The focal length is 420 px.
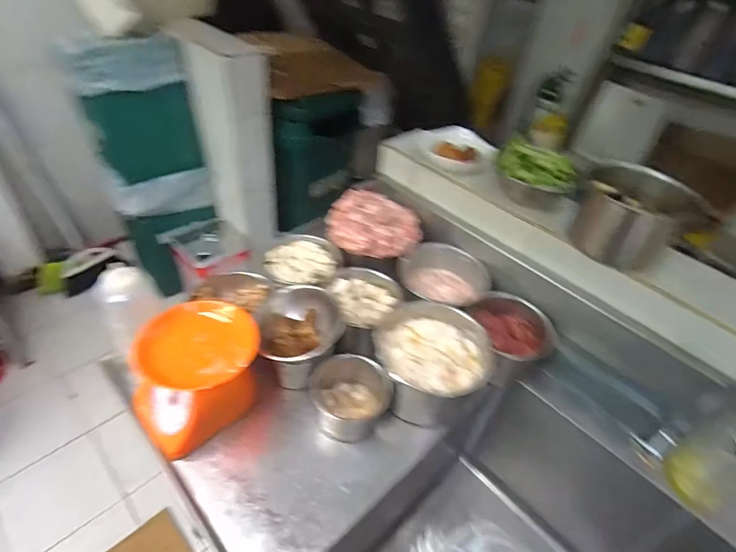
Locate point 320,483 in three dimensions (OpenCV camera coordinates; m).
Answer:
(-0.072, 0.315, 0.638)

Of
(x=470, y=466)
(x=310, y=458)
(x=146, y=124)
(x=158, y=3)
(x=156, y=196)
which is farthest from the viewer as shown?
(x=156, y=196)

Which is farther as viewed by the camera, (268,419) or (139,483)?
(139,483)

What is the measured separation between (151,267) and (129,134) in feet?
1.82

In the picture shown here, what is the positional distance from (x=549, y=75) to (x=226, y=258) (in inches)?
74.93

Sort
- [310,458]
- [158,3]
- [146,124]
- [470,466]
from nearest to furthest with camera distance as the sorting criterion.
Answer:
[310,458] → [470,466] → [158,3] → [146,124]

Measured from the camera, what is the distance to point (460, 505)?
1003 millimetres

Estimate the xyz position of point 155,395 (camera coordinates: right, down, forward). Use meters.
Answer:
(-0.332, 0.187, 0.656)

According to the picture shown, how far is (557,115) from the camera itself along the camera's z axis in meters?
2.19

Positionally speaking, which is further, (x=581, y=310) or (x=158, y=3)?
(x=158, y=3)

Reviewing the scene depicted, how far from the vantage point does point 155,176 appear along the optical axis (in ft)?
5.20

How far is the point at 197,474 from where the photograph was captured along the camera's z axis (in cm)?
62.0

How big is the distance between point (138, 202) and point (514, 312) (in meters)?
1.43

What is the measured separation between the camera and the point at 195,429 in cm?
61.8

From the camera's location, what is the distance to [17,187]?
5.266 ft

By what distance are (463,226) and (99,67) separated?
1182 mm

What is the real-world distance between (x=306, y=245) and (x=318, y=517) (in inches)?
19.81

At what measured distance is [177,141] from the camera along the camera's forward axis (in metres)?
1.56

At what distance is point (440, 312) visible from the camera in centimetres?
80.4

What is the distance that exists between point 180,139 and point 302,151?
1.484ft

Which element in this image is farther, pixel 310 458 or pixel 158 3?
pixel 158 3

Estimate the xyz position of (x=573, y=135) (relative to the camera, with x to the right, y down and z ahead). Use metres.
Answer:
(1.043, -0.714, 2.135)

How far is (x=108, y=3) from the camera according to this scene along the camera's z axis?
1.18m
